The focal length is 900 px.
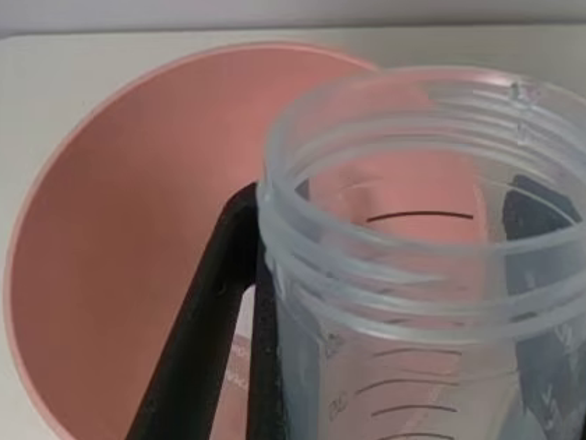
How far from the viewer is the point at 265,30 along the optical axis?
0.405 metres

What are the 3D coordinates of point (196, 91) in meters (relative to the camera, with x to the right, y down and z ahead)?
(-0.033, -0.044, 0.315)

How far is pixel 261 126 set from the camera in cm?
32.6

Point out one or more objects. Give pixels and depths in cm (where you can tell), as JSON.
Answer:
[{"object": "empty clear test tube", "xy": [444, 204]}, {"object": "pink bowl", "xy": [116, 273], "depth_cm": 32.4}]

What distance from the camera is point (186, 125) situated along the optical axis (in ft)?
1.057

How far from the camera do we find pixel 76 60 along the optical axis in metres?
0.420

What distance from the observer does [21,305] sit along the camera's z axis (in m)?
0.279

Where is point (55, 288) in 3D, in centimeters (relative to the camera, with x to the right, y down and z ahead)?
(-7.7, 2.2, 29.7)

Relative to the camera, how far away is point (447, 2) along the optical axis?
37.5 centimetres

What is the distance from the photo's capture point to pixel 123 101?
0.307 m

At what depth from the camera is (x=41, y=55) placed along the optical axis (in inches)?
16.76
